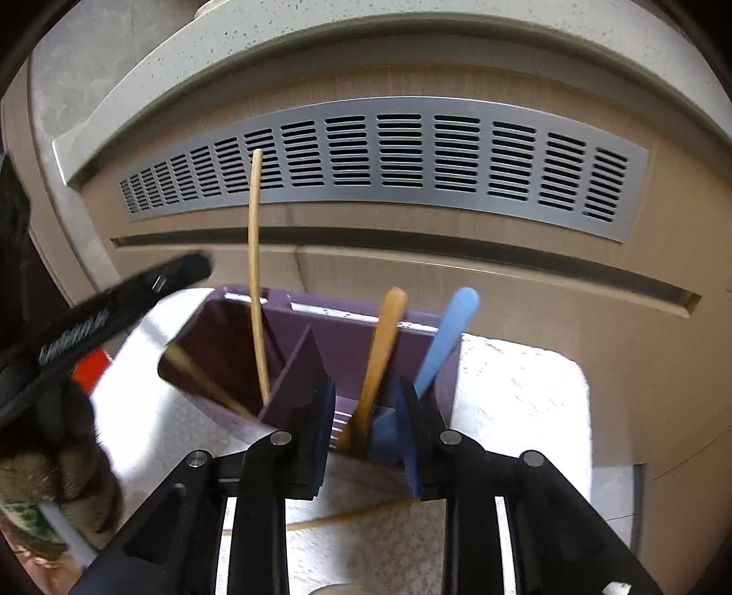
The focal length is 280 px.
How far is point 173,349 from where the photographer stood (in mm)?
168

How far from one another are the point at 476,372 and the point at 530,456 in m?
0.18

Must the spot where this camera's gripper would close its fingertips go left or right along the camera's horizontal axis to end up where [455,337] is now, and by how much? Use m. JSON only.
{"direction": "right", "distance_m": 0.046}

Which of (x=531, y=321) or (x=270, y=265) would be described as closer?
(x=531, y=321)

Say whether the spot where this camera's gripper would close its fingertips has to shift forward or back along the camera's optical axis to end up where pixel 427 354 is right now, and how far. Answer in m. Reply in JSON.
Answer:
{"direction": "forward", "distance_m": 0.020}

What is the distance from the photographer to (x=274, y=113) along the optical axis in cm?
16.9

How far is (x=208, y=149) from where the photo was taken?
0.20 m

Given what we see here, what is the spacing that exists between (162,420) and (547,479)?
33.1cm

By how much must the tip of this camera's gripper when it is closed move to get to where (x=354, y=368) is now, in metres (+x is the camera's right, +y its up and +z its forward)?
(-0.008, -0.004, 0.064)

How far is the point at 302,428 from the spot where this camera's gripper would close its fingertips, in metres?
0.05

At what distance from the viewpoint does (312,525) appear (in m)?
0.17

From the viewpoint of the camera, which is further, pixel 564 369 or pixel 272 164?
pixel 564 369

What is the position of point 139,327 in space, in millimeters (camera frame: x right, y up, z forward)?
(-355, -27, 341)

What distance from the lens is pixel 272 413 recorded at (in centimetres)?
14.6

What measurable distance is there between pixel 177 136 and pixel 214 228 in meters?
0.12

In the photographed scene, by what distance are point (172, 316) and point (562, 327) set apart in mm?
490

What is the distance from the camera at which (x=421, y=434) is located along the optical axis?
8.4cm

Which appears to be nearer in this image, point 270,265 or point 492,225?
point 492,225

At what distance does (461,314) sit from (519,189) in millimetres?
106

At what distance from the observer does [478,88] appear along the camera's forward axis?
0.12 meters

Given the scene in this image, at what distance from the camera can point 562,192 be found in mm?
148

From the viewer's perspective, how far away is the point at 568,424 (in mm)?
189

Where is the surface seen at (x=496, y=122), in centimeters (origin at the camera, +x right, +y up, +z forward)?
(8.4, 11.9, 13.5)

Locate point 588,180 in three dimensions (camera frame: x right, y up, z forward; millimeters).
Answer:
(155, 90, 133)

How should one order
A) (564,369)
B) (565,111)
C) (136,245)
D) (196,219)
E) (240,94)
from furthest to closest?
(136,245), (196,219), (564,369), (240,94), (565,111)

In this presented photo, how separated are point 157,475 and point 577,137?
17.58 inches

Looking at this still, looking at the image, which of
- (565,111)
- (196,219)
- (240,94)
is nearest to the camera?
(565,111)
